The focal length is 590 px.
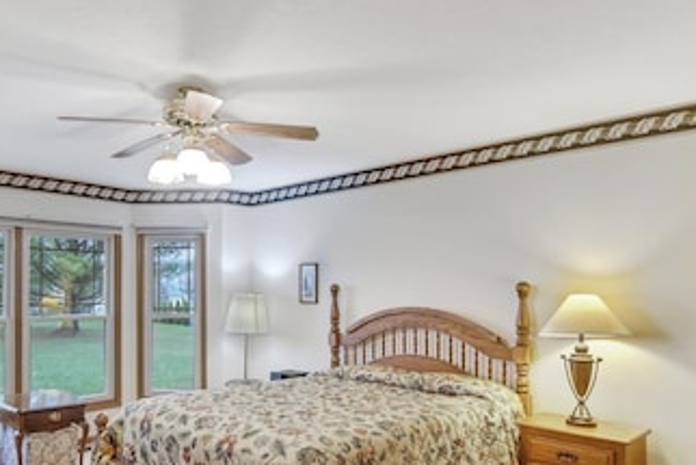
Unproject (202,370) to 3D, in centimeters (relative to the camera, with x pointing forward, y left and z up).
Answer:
(563, 146, -138)

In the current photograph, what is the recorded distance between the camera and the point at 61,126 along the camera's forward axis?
3433 mm

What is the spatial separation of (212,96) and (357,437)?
1.79 meters

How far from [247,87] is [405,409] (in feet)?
6.39

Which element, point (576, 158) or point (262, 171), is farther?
point (262, 171)

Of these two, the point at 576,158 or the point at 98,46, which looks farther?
the point at 576,158

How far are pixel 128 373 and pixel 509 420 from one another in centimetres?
346

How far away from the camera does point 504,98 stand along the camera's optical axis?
3.36 metres

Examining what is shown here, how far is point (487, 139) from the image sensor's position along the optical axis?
4226mm

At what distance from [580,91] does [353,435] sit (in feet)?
6.85

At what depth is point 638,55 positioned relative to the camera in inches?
112

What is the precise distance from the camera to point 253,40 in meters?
2.42

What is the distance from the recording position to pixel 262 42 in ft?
8.03

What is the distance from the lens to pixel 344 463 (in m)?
2.60

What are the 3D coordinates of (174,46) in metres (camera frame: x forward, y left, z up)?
(2.42, 0.72, 0.75)

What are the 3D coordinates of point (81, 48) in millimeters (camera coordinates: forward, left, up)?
(2372, 1106, 750)

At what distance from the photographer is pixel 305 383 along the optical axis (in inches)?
165

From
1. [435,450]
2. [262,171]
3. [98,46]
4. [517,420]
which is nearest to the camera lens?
[98,46]

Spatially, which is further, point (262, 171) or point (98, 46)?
point (262, 171)

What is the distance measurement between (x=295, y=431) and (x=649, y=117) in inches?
107

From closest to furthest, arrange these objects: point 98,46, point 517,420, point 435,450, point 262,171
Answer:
point 98,46, point 435,450, point 517,420, point 262,171

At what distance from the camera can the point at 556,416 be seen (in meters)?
3.94

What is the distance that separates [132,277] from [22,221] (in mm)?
1125
